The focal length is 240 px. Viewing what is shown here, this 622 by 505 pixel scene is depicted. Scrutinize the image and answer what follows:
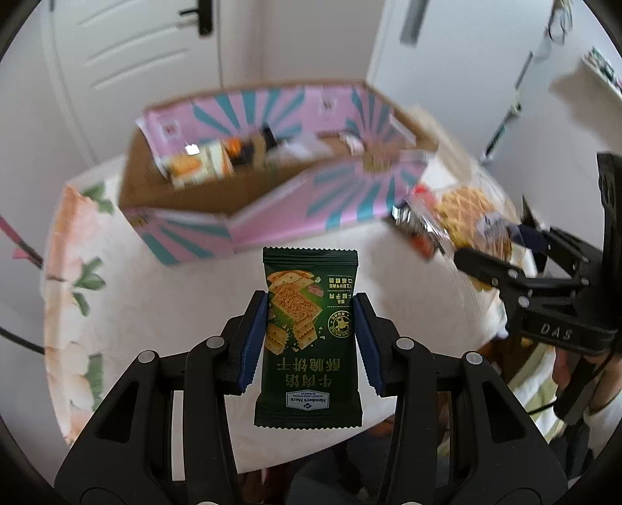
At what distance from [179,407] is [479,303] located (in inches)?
13.28

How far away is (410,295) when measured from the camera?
9.15 inches

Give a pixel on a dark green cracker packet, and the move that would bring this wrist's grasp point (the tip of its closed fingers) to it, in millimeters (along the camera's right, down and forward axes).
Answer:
(307,373), offset (-2, 28, -32)

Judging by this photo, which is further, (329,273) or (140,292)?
(140,292)

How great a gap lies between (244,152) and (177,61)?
90.9 cm

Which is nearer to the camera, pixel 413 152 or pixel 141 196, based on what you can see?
pixel 141 196

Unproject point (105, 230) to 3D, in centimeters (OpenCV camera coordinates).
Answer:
(-27.4, -0.8, 23.1)

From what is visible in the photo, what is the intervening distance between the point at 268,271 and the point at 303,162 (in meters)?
0.091

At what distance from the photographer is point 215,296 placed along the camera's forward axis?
0.212m

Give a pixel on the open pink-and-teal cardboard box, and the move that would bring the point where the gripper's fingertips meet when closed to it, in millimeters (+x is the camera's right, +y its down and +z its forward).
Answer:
[272,218], offset (-35, -52, 85)

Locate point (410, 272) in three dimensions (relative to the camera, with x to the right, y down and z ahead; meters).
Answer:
(0.110, 0.039, 0.248)

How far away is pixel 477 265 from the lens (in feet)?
0.428

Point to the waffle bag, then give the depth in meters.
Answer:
(467, 210), 0.163 meters

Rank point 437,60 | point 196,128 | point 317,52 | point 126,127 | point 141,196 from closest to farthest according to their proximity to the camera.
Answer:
point 141,196 < point 196,128 < point 437,60 < point 317,52 < point 126,127

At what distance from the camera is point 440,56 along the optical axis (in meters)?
0.346

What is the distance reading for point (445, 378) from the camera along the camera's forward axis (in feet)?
0.199

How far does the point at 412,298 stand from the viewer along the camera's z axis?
0.230 meters

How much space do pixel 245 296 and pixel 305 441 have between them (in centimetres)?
14.6

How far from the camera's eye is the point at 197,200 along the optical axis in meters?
0.164

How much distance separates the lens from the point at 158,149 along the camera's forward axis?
0.797 feet
